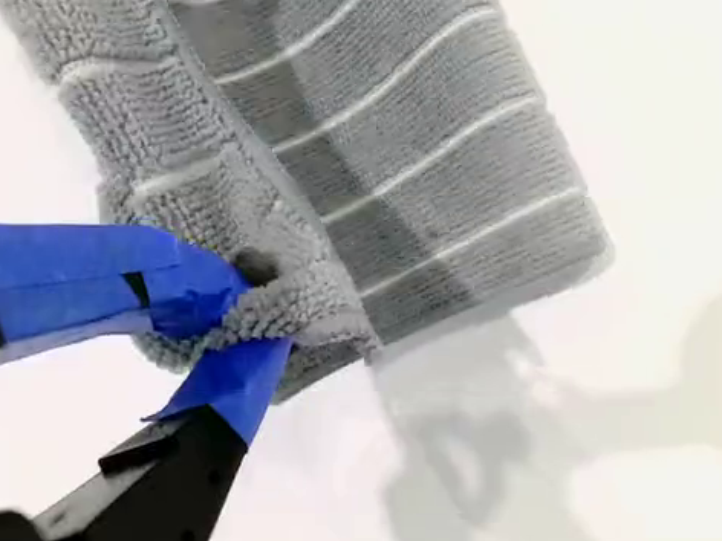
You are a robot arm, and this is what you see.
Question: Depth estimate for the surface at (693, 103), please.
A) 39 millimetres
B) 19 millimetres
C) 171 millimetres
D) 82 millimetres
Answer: C) 171 millimetres

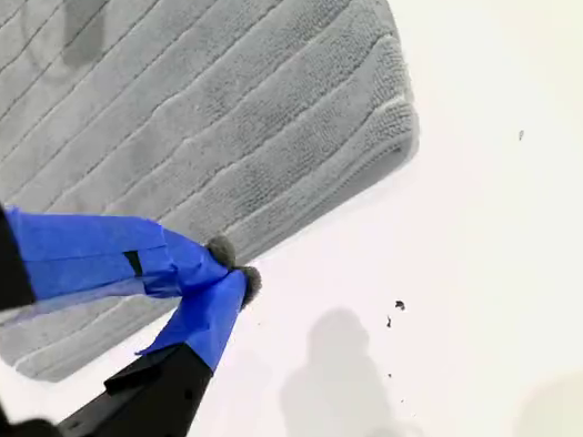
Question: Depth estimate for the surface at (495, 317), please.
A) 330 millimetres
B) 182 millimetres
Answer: B) 182 millimetres

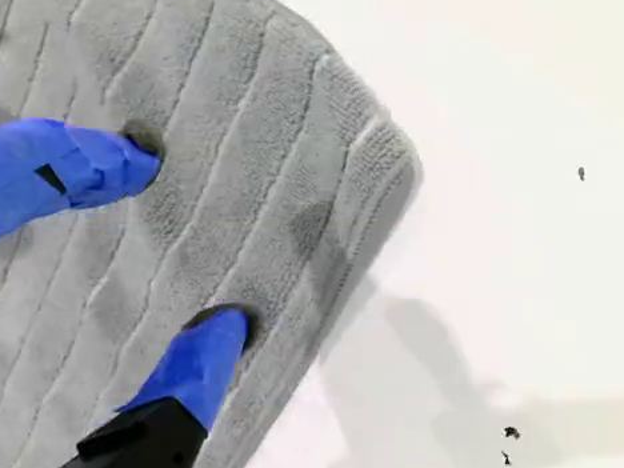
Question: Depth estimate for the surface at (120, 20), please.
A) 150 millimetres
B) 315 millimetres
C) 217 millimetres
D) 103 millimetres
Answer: C) 217 millimetres

